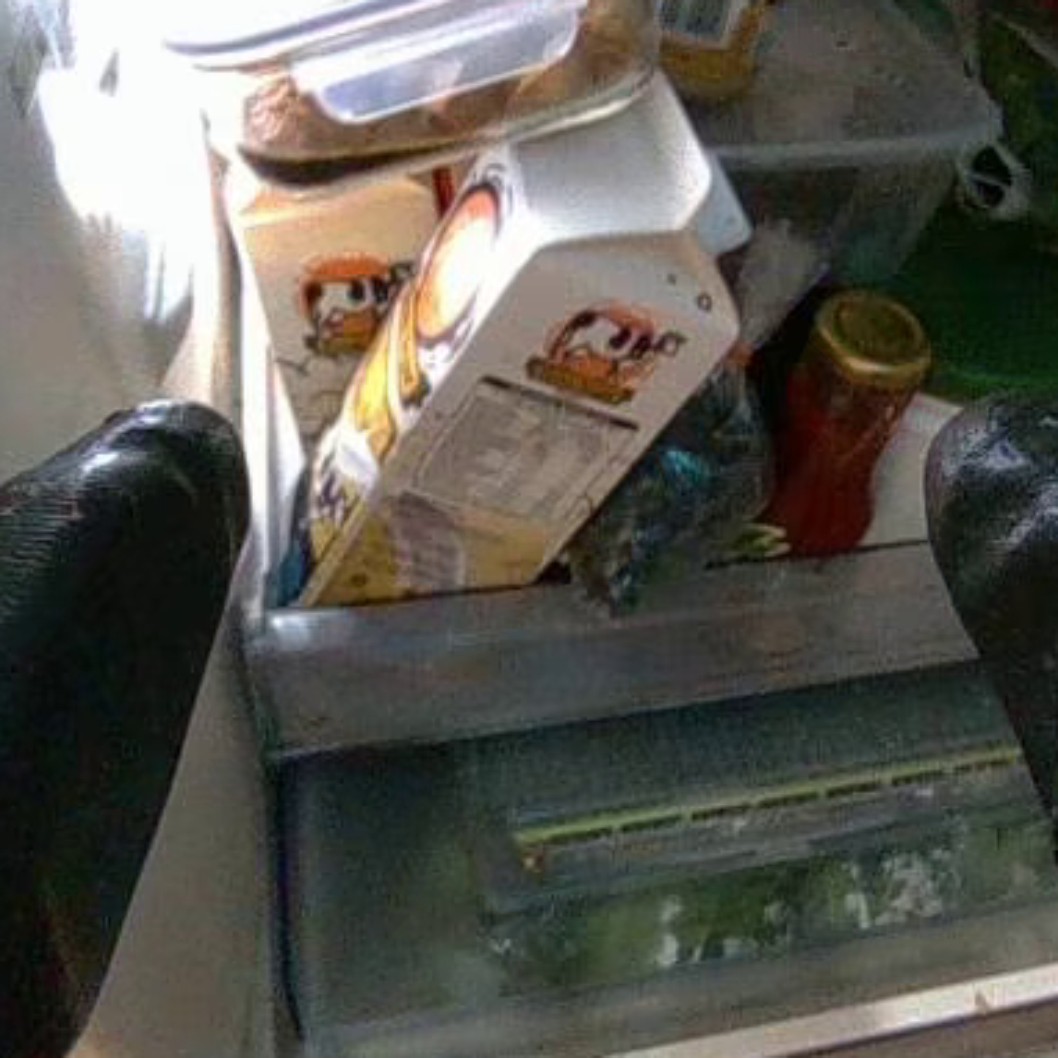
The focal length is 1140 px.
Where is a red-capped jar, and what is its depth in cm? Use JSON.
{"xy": [846, 411], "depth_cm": 36.3}
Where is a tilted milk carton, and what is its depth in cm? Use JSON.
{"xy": [524, 364], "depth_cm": 31.1}
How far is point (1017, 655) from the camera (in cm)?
8.6
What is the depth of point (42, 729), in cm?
6.4
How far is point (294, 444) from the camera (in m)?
0.406
